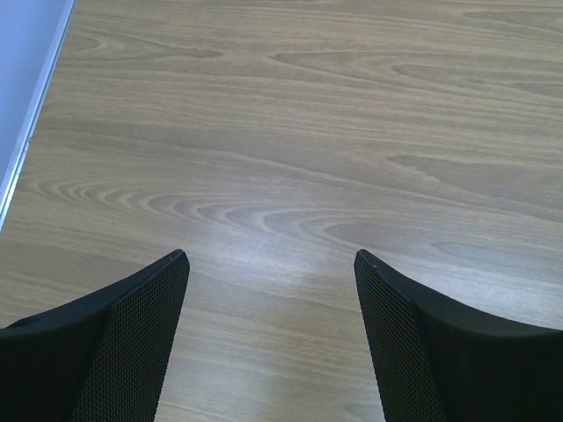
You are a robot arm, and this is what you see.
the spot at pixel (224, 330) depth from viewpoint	30 cm.
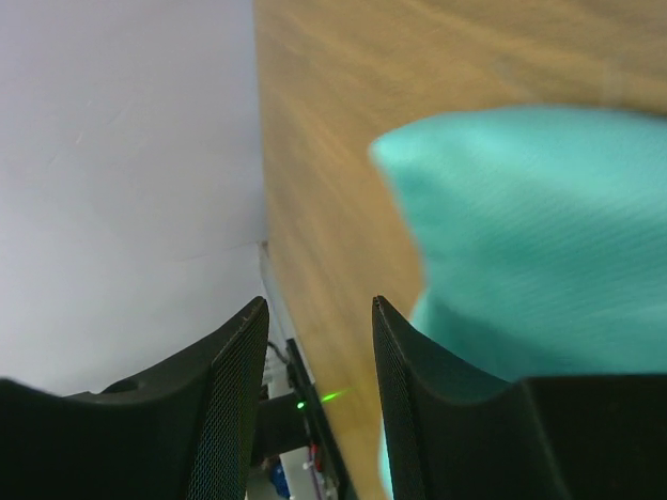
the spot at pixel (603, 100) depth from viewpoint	10 cm.
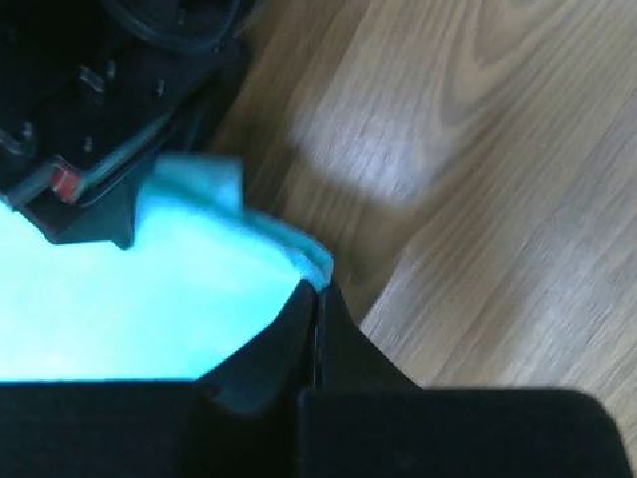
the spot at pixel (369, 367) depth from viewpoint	8 cm.
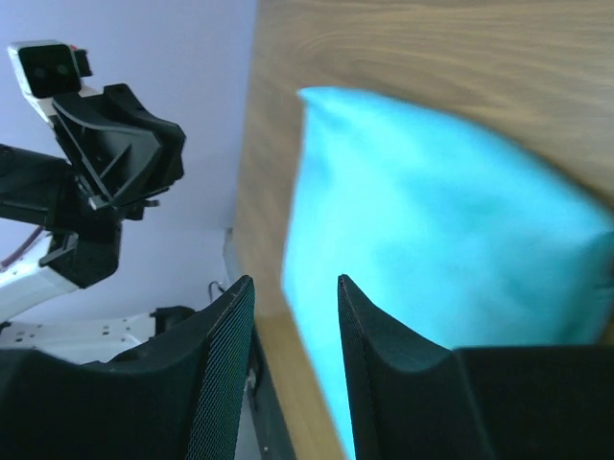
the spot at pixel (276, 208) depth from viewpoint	49 cm.
